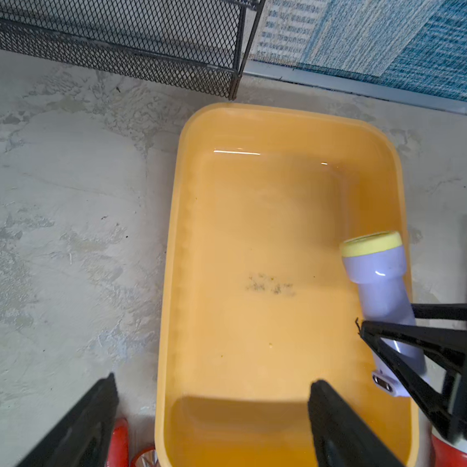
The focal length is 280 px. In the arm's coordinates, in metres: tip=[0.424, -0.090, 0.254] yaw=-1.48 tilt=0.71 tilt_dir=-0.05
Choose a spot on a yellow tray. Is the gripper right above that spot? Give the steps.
Yellow tray: at (286, 182)
Going straight down, the gripper lands at: (192, 337)
Gap right in the picture ≈ 0.119 m
Gap up in the picture ≈ 0.179 m
Picture right, in the arm's axes = (cos(yaw), sin(yaw)) = (cos(-1.48), sin(-1.48)) = (0.091, -0.996)
Picture up, in the arm's axes = (-sin(yaw), cos(yaw)) = (0.996, 0.091)
Move = gap right × picture right + gap up × picture up = 0.119 × (0.091, -0.996) + 0.179 × (0.996, 0.091) = (0.189, -0.102) m
Goal = tip + move = (0.424, -0.090) + (0.189, -0.102) = (0.613, -0.192) m
Length of the move = √(0.189² + (-0.102)²) = 0.215 m
Lined up (within 0.02 m)? 0.215 ≥ 0.02, so no
